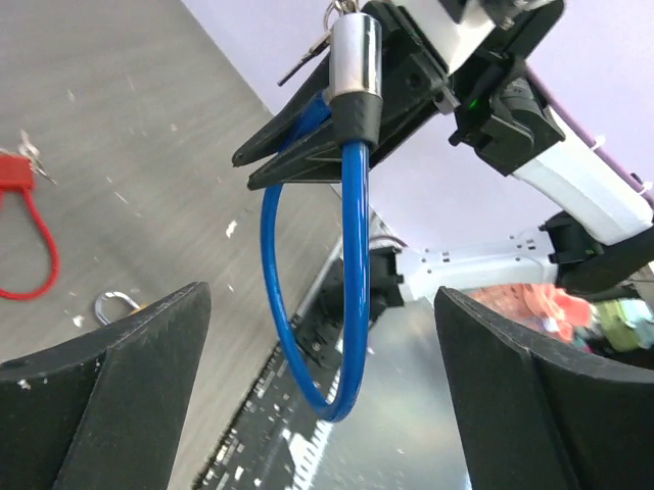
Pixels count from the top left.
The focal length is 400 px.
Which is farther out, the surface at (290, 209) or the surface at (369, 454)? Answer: surface at (290, 209)
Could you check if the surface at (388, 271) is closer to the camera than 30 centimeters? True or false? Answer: False.
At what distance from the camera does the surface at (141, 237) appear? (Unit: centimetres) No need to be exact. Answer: 46
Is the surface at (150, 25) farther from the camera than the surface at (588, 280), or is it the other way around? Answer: surface at (150, 25)
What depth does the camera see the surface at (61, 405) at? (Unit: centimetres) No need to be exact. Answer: 7
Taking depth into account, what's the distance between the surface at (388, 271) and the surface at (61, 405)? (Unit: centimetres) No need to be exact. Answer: 50
